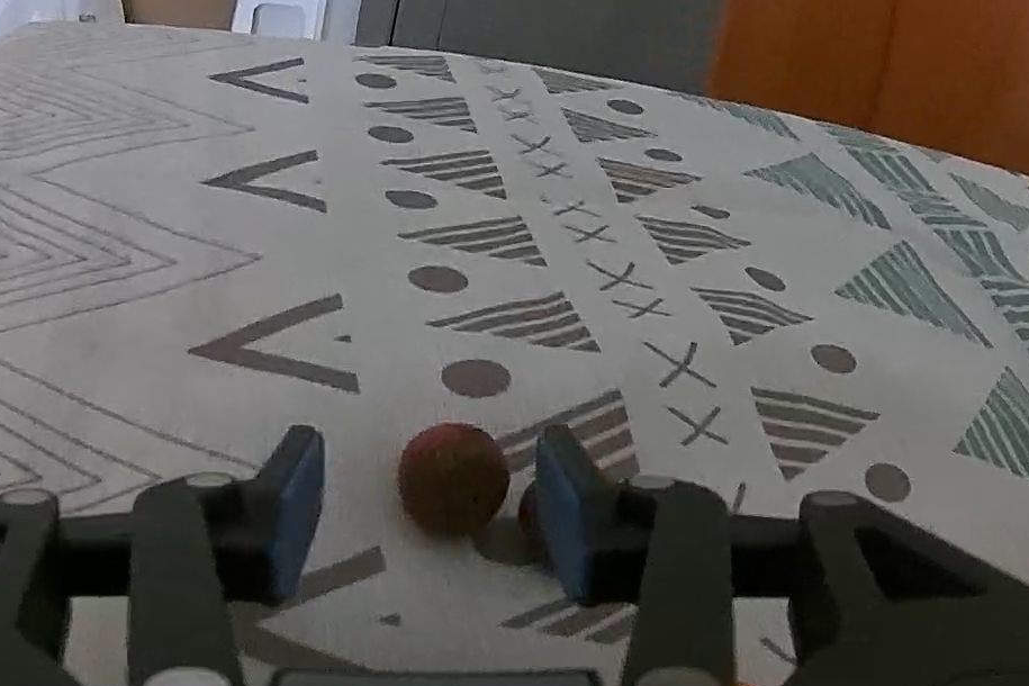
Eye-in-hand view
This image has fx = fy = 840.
Is the brown round fruit at <451, 468>'s width under 1 centimeter?
Options: Yes | No
Answer:
No
